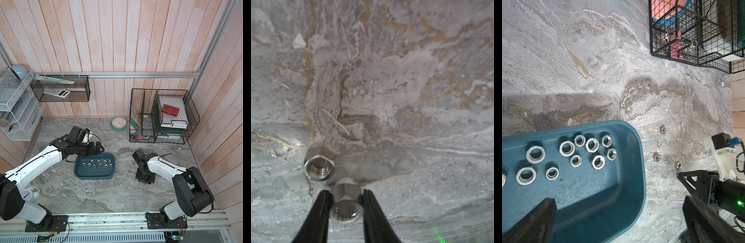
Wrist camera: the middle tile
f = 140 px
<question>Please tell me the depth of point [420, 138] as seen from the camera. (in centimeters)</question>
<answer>10.1 cm</answer>
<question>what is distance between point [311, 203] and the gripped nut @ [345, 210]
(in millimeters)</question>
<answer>35 mm</answer>
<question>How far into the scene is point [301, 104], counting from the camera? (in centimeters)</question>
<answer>7.2 cm</answer>
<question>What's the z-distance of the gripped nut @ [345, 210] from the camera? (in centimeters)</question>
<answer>8.9 cm</answer>
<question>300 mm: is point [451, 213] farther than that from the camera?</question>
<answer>no</answer>
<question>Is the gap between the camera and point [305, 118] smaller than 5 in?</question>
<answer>yes</answer>
